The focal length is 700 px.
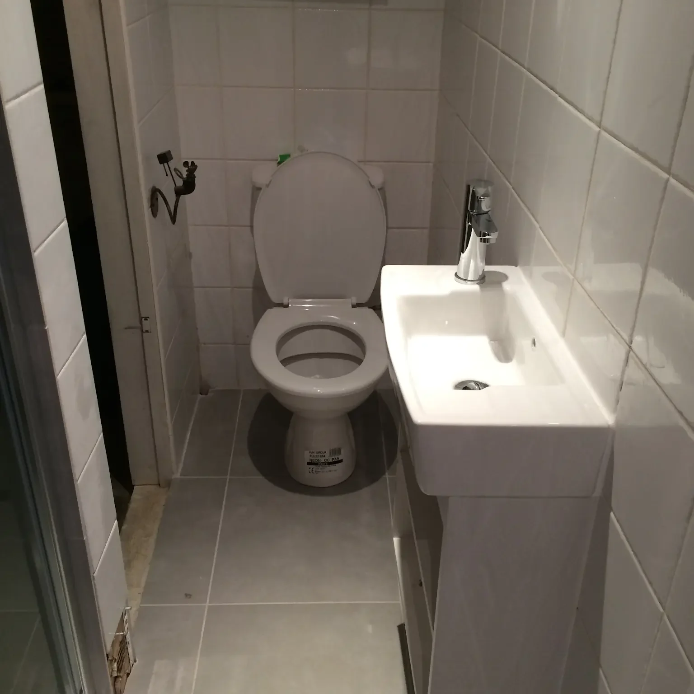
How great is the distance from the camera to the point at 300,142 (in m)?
2.10

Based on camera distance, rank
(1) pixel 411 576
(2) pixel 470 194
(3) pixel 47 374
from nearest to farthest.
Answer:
1. (3) pixel 47 374
2. (2) pixel 470 194
3. (1) pixel 411 576

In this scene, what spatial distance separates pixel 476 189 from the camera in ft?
3.84

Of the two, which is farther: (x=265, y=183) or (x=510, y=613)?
(x=265, y=183)

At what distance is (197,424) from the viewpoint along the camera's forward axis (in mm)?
2285

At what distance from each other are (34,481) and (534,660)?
0.80m

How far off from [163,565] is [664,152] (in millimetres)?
1524

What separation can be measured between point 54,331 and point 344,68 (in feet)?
4.41

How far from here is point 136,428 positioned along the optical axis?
6.40 ft

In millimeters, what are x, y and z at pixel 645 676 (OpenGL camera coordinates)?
(334, -368, -778)

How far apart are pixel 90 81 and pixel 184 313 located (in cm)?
79

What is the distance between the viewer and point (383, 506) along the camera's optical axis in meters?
1.96

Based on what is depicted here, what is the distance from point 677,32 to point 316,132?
1490 mm

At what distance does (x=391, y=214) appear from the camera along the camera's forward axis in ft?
7.29

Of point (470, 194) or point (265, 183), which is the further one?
point (265, 183)

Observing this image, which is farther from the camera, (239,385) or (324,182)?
(239,385)

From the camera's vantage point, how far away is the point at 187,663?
1.53 m

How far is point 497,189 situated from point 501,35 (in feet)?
0.99

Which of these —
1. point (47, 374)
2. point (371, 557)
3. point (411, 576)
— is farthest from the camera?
point (371, 557)

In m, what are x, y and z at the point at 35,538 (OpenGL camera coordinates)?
(-0.48, -0.30, -1.08)

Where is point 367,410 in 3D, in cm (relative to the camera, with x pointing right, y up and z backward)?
(7, -21, -236)

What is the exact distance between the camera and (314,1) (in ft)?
6.29

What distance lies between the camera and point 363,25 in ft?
6.41
